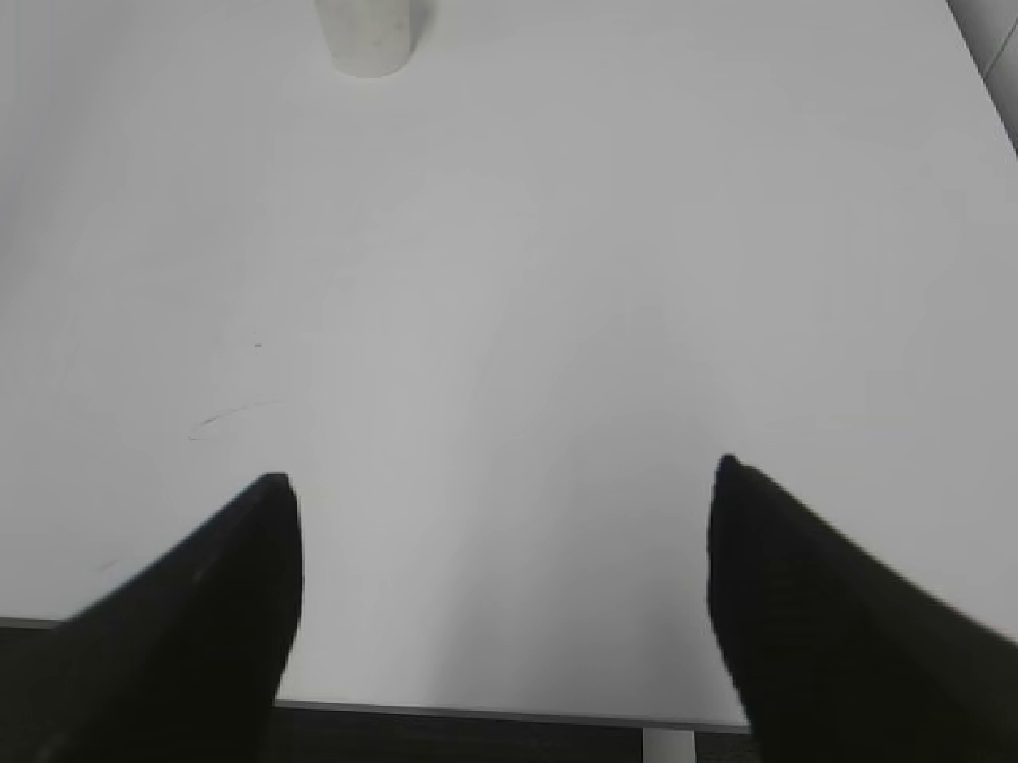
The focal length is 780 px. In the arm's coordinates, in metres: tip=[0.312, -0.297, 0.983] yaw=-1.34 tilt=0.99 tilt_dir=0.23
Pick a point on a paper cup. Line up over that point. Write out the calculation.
Paper cup: at (368, 35)
Spot straight below the gripper: (496, 718)
Error right in the image ≈ -0.078 m
Error up in the image ≈ 0.388 m
Image right, in the arm's axes = (cos(yaw), sin(yaw)) = (cos(-1.34), sin(-1.34)) = (0.229, -0.973)
Image up, in the arm's axes = (-sin(yaw), cos(yaw)) = (0.973, 0.229)
Move = error right * image right + error up * image up = -0.078 * (0.229, -0.973) + 0.388 * (0.973, 0.229) = (0.360, 0.165) m
Goal = tip + move = (0.312, -0.297) + (0.360, 0.165) = (0.672, -0.132) m
Length of the move = sqrt(0.360^2 + 0.165^2) = 0.396 m
Lined up before moving (within 0.02 m)? 0.396 >= 0.02, so no
